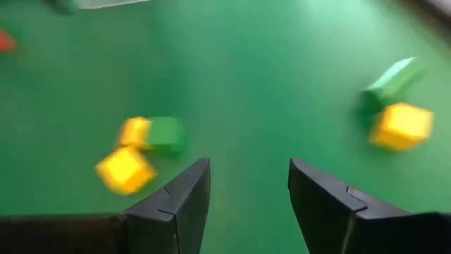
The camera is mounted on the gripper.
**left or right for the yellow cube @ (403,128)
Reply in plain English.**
It's right for the yellow cube @ (403,128).

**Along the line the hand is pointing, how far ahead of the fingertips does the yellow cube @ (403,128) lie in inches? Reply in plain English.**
I'd say 3.7 inches.

